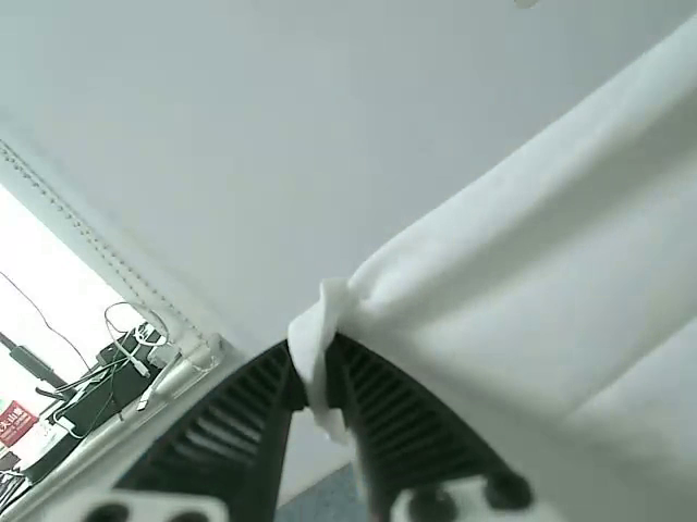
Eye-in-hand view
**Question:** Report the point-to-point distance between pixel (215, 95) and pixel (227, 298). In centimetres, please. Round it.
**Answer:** about 26 cm

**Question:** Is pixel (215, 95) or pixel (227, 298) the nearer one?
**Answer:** pixel (215, 95)

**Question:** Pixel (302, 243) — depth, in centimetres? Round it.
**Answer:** about 63 cm

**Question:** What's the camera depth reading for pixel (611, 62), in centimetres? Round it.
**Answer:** about 54 cm

